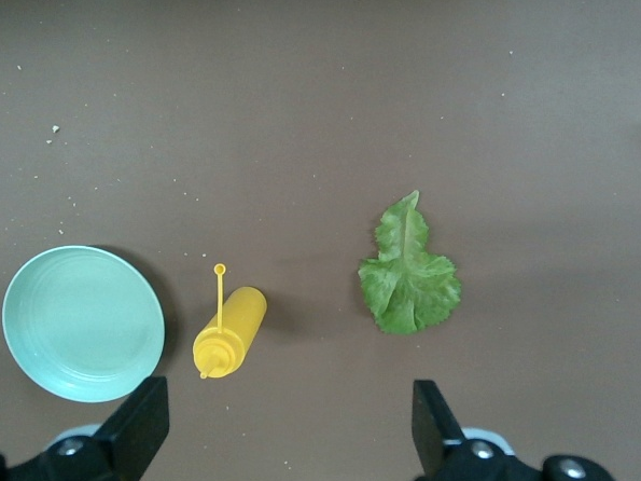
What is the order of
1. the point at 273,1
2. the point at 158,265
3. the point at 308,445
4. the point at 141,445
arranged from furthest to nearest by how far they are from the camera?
the point at 308,445, the point at 158,265, the point at 273,1, the point at 141,445

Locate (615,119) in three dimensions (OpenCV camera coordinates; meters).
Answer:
(0.337, -0.139, 0.470)

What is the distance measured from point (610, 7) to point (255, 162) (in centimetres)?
42.9

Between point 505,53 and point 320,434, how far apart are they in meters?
0.513

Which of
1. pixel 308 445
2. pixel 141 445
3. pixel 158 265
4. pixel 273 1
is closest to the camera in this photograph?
pixel 141 445

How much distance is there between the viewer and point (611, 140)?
47.4cm

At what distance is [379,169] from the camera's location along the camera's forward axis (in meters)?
0.486

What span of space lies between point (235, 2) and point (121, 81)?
0.521ft

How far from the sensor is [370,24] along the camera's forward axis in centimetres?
46.0

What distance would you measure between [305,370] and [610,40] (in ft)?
1.710

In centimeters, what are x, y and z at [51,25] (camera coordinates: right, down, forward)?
(-30.7, -24.5, 46.9)

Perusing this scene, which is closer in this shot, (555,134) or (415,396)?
(415,396)

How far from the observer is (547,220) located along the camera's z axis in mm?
490

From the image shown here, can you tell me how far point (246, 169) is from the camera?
0.490 metres

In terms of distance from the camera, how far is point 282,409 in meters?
0.539

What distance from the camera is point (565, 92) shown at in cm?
46.7

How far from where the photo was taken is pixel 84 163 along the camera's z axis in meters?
0.493

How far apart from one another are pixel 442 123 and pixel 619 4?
228 millimetres

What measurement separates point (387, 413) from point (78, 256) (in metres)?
0.430

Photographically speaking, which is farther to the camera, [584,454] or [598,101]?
[584,454]

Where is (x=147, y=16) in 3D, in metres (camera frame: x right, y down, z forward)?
(-0.196, -0.253, 0.465)

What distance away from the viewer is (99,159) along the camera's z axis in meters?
0.492

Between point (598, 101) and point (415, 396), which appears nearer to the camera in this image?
point (415, 396)
